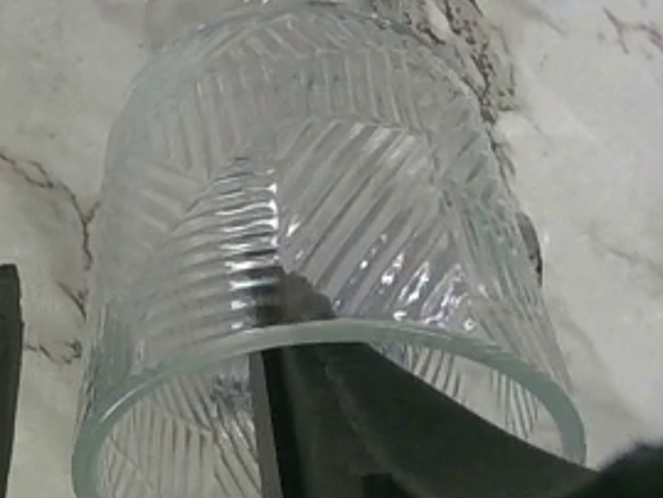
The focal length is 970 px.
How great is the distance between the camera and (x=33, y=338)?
23.7 centimetres

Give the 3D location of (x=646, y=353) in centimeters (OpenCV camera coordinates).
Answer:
(7.7, 2.5, 25.7)

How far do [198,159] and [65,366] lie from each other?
0.114 metres

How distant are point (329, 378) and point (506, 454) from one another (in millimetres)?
25

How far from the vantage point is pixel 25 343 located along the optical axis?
0.777 feet

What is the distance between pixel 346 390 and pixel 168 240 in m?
0.048

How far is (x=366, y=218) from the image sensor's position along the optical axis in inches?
5.31

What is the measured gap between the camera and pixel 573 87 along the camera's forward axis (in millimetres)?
238

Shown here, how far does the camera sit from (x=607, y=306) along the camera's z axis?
0.829 ft

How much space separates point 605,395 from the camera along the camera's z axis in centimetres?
25.8

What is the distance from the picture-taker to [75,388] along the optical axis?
0.241 m

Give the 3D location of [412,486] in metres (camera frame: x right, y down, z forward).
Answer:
(0.005, 0.016, 0.070)

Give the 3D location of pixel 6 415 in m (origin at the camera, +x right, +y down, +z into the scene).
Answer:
(-0.048, 0.025, 0.141)

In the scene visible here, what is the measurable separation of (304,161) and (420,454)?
0.216ft

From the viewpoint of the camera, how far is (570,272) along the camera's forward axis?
0.818 ft

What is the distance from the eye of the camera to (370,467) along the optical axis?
0.256 ft

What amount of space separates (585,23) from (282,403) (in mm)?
144
